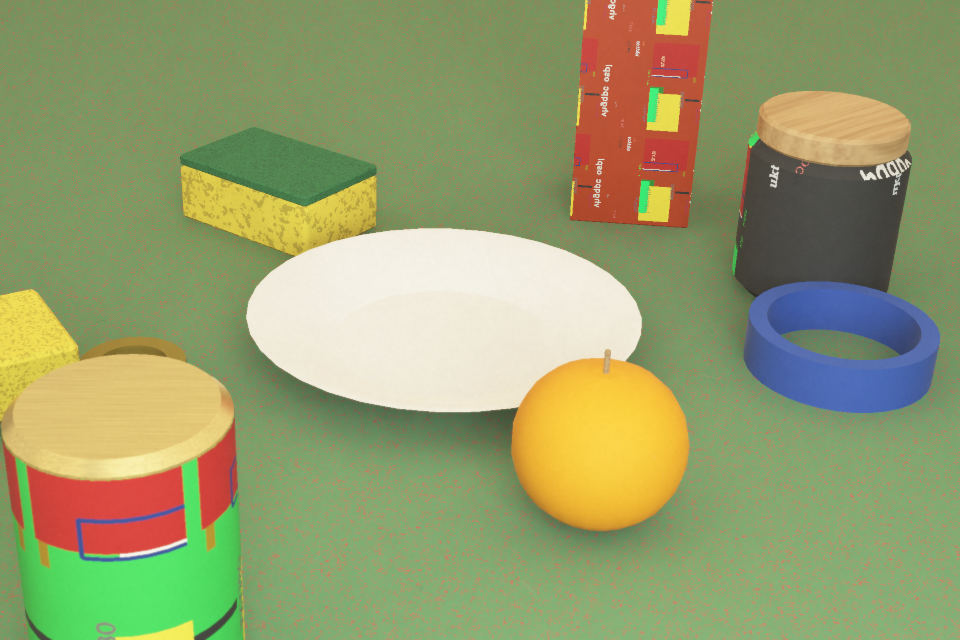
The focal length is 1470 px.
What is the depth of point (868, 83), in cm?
115.1
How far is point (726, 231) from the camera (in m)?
0.89
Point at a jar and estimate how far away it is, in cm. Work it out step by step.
Location: (822, 192)
Edges: (743, 187), (902, 208)
Apparent size = sqrt((902 - 743)**2 + (208 - 187)**2) = 160 px
Actual size ~ 8.3 cm
Depth = focal length * actual size / apparent size = 1470 * 8.3 / 160 = 76.3 cm
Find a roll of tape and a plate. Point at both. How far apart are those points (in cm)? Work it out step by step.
Roll of tape: at (839, 375), depth ~ 69.7 cm
Plate: at (438, 317), depth ~ 76.7 cm
Gap in the image plane ~ 19.4 cm
Depth gap = 76.7 - 69.7 = 7.0 cm
Total distance = sqrt(gap in the image plane**2 + depth gap**2) = sqrt(19.4**2 + 7.0**2) = 20.6 cm
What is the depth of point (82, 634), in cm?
47.7
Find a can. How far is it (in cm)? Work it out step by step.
Location: (126, 502)
Edges: (11, 505), (237, 494)
Apparent size = sqrt((237 - 11)**2 + (505 - 494)**2) = 226 px
Actual size ~ 7.1 cm
Depth = focal length * actual size / apparent size = 1470 * 7.1 / 226 = 46.2 cm
